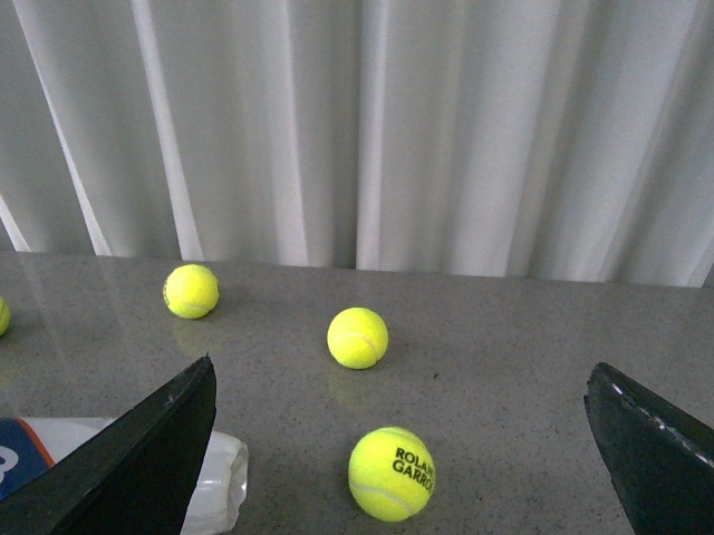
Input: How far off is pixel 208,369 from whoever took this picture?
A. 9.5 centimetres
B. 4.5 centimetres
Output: A
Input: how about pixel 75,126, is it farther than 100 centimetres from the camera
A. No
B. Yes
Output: A
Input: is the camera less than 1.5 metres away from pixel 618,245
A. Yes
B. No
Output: A
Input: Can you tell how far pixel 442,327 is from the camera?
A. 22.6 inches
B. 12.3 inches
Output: A
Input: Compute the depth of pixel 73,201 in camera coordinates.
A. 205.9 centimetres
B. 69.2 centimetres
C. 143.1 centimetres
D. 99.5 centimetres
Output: B
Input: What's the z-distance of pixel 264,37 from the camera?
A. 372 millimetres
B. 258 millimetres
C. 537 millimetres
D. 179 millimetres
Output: C
